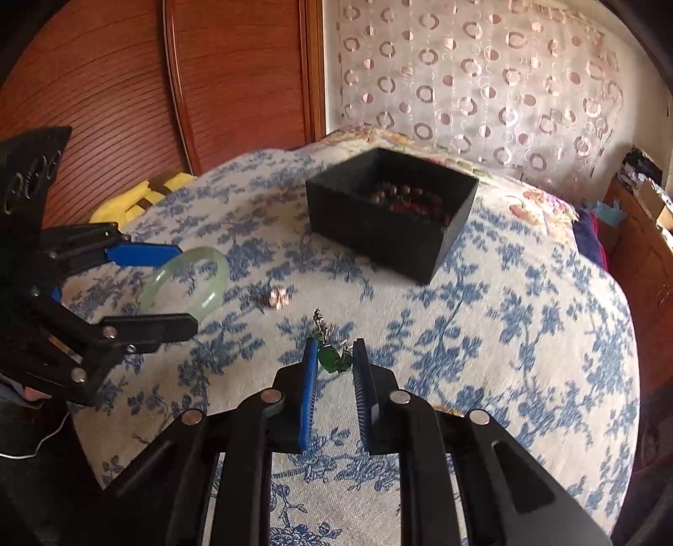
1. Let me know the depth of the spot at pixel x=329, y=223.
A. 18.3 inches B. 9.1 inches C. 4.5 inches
B. 9.1 inches
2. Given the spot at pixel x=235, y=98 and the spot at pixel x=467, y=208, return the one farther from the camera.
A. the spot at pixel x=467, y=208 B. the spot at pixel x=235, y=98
B. the spot at pixel x=235, y=98
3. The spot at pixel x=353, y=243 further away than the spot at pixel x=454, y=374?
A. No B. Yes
B. Yes
